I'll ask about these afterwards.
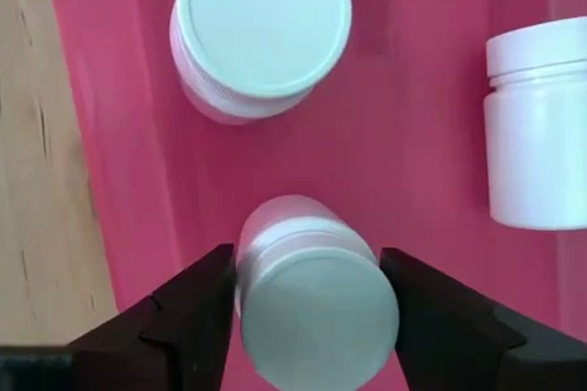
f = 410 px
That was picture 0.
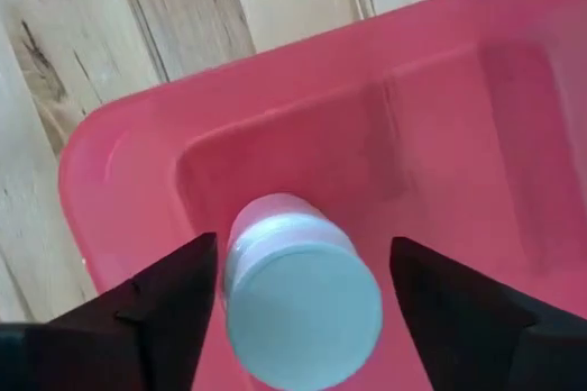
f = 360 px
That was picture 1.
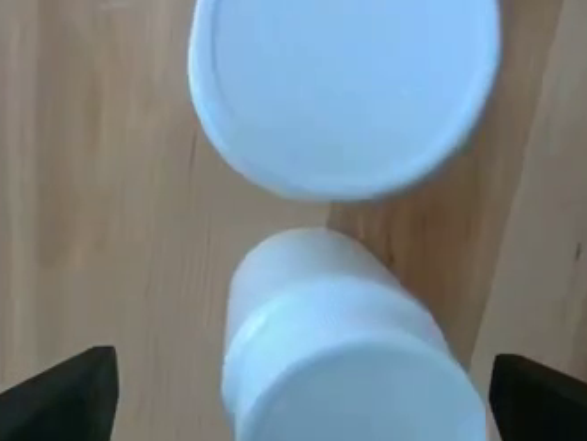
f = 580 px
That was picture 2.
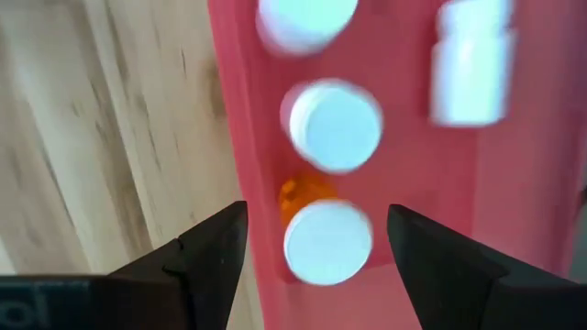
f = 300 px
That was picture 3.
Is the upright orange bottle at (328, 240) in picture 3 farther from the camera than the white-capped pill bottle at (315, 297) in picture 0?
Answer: Yes.
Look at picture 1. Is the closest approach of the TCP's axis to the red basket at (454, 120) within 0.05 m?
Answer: No.
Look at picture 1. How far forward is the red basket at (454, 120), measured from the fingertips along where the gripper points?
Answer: ~0.059 m.
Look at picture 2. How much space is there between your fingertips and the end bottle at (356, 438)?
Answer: ~0.034 m.
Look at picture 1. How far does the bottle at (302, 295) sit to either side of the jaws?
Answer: 0.005 m left.
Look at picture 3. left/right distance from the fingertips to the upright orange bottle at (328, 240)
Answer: 0.006 m right.
